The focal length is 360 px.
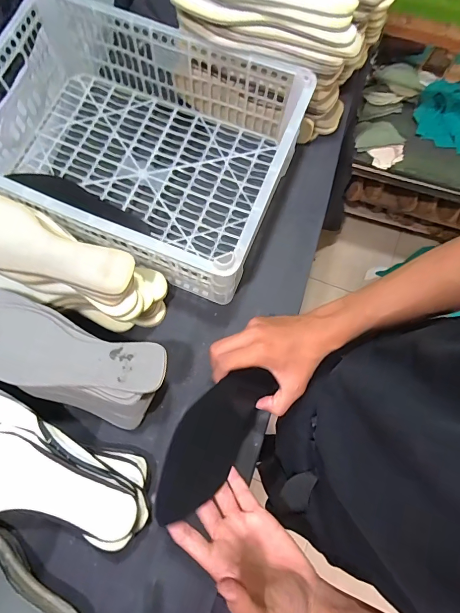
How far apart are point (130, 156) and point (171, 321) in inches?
11.55

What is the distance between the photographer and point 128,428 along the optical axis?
0.500m

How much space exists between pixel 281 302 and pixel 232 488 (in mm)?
279

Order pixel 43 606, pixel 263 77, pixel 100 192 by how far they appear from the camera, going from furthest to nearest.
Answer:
pixel 100 192 > pixel 263 77 > pixel 43 606

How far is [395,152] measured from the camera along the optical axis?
92.4 cm

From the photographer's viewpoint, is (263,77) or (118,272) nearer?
(118,272)

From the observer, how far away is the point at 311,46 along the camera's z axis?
487 mm

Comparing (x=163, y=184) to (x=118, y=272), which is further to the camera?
(x=163, y=184)

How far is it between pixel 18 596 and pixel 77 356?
28.8cm

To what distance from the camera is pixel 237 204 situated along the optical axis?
1.971 ft

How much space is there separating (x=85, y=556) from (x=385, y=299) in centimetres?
50.8

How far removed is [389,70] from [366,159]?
228 mm

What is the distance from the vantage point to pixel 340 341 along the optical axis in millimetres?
428

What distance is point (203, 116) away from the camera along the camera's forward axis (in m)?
0.631

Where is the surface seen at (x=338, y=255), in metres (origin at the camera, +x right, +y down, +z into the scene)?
(0.431, -0.204, 1.492)

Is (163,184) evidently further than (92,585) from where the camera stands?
Yes

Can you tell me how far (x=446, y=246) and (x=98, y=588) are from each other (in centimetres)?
59.7

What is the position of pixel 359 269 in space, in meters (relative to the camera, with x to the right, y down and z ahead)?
(0.509, -0.148, 1.480)

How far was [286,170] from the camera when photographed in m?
0.626

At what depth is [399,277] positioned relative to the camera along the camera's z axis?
0.416 m

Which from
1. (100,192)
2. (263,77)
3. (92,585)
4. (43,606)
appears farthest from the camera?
(100,192)

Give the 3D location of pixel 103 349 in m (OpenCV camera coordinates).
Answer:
(-0.154, 0.052, 0.435)

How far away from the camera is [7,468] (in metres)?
0.421
